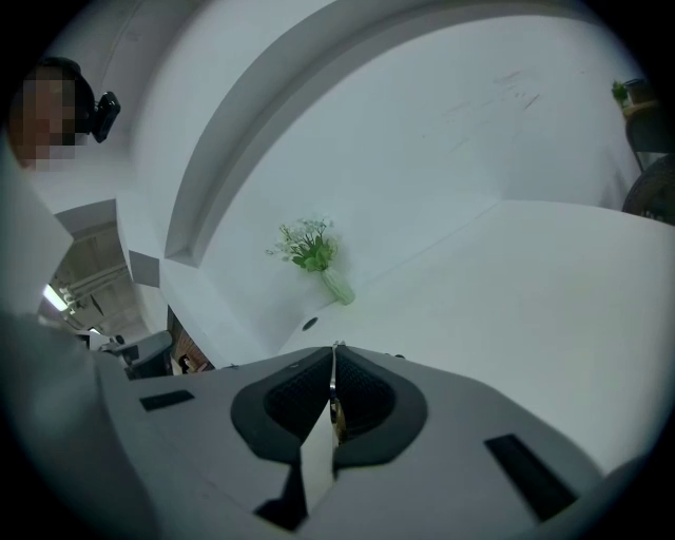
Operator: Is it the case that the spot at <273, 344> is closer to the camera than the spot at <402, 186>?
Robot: no
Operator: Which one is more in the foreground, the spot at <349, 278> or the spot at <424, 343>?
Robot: the spot at <424, 343>
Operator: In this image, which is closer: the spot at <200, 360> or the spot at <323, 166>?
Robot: the spot at <323, 166>
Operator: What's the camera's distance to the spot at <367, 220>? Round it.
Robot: 45 centimeters
